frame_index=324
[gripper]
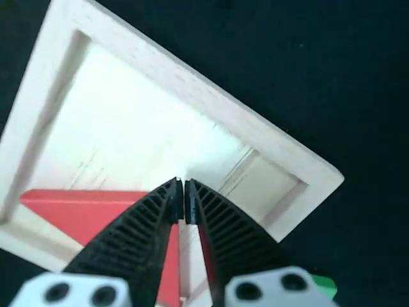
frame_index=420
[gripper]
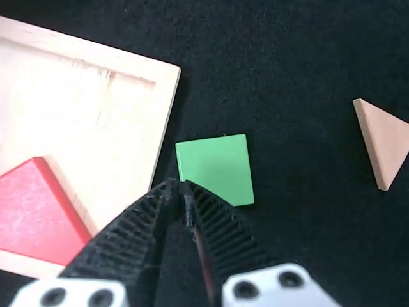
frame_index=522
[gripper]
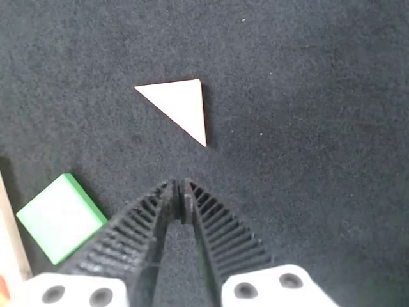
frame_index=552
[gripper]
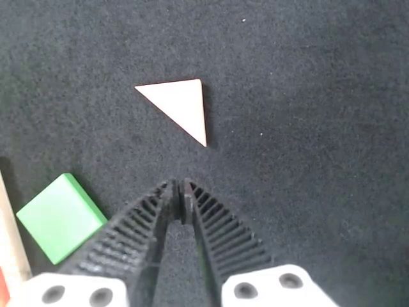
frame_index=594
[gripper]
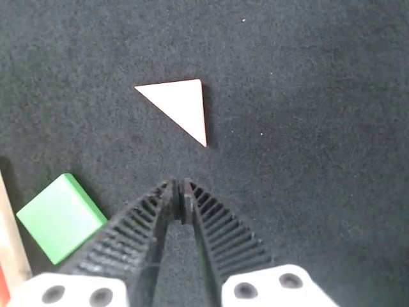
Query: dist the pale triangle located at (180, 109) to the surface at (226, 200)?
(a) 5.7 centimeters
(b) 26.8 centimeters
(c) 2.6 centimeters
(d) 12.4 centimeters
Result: a
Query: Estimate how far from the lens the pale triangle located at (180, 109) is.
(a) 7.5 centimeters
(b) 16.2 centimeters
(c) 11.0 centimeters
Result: b
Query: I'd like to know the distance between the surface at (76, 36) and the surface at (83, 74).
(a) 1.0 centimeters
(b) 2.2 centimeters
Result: b
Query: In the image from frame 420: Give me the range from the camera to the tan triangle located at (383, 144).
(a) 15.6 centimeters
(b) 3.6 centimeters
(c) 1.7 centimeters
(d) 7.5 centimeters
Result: a
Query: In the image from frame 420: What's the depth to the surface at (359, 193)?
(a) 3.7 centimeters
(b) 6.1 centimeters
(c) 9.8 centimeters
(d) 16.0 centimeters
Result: d
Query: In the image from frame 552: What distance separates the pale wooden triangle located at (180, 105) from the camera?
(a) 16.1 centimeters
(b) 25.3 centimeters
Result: a
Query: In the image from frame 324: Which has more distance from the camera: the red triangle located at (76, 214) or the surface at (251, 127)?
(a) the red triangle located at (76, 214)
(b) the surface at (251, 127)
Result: a
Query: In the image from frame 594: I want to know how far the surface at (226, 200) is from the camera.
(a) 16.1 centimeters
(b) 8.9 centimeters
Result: a
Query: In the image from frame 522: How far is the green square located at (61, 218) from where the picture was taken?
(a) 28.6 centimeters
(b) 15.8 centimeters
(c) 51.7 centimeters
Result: b
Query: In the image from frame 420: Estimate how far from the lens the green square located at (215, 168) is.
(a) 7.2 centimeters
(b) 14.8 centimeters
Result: b
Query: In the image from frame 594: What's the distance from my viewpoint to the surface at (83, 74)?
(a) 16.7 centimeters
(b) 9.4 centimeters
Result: a
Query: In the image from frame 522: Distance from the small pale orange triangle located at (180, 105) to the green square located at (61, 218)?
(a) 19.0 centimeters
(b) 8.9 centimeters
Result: b
